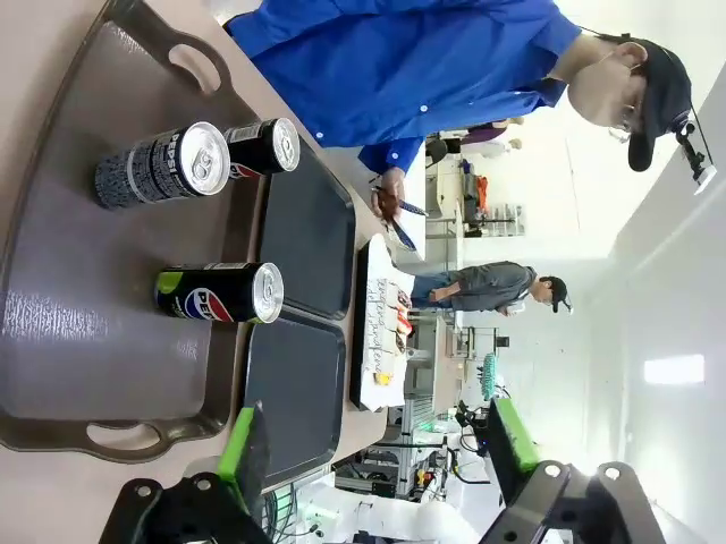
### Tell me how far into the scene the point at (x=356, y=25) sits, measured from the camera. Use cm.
About 60.2 cm.

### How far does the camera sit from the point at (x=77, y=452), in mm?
About 263 mm.

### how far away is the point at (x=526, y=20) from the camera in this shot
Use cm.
About 55.6 cm.

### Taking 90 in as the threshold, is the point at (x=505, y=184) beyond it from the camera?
Yep.

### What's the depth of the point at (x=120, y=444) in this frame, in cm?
About 30.4 cm.

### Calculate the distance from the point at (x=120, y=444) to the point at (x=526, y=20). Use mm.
About 801 mm.

